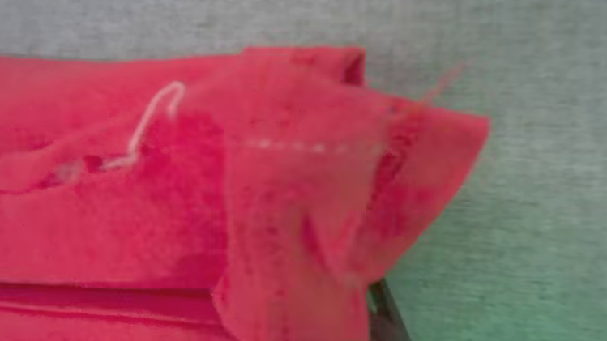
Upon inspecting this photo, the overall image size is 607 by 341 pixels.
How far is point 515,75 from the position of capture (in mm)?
98

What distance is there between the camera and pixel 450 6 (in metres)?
0.10

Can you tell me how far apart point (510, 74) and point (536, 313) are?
60 millimetres

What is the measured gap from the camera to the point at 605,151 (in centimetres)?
9.0

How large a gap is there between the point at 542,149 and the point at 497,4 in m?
0.04

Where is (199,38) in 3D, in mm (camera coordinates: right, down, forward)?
(-29, -37, 116)

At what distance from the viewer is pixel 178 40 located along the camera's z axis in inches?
4.61

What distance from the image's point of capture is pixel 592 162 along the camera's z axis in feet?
0.30

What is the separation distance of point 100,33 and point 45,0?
23 millimetres

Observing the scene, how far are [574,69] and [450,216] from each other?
0.05 metres

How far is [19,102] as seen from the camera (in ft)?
0.36

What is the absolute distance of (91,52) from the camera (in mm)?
122

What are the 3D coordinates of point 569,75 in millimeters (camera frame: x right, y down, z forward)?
(67, -24, 95)

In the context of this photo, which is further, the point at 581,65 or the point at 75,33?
the point at 75,33

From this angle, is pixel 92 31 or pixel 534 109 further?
pixel 92 31

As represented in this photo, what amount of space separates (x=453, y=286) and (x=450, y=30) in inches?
2.59

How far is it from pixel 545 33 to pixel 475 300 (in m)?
0.07

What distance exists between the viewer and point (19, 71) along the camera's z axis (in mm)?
119

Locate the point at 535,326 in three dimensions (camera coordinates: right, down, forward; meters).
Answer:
(0.055, 0.037, 0.088)

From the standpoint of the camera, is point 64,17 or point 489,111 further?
point 64,17

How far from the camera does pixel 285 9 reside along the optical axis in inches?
4.43
